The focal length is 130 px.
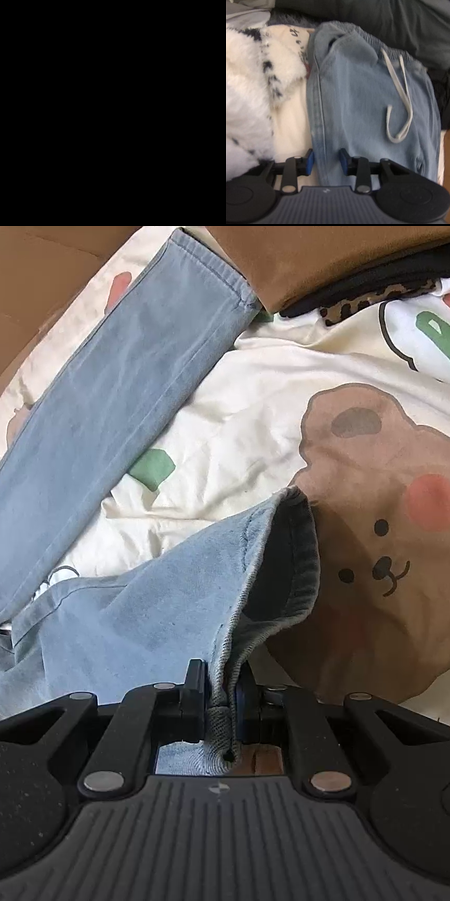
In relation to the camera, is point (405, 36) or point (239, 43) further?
point (405, 36)

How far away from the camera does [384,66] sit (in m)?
0.286

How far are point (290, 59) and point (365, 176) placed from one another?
186 mm

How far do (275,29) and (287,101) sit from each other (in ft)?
0.550

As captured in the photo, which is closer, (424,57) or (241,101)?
(241,101)

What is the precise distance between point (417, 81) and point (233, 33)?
467 millimetres

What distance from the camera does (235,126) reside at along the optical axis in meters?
0.075

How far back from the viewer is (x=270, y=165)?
7.5 cm

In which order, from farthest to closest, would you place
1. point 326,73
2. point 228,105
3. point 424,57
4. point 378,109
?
1. point 424,57
2. point 378,109
3. point 326,73
4. point 228,105

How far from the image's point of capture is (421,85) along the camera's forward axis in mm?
363

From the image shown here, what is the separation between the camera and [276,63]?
0.159 m

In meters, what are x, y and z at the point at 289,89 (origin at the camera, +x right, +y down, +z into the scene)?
(-0.071, -0.034, 0.179)

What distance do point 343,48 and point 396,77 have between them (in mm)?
153

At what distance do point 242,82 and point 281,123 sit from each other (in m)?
0.084

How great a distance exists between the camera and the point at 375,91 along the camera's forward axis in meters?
0.249

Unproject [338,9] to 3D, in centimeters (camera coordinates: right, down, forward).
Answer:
(0.9, -25.4, 23.8)

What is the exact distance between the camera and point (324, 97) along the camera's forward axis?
0.172 m

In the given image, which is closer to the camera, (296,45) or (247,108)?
(247,108)

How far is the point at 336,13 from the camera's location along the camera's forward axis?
0.255 meters

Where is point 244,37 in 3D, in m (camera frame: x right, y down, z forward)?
(-0.100, -0.085, 0.094)

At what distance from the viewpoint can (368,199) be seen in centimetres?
5.2

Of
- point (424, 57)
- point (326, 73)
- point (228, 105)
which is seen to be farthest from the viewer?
point (424, 57)

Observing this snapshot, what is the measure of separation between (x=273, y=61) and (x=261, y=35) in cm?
7.2
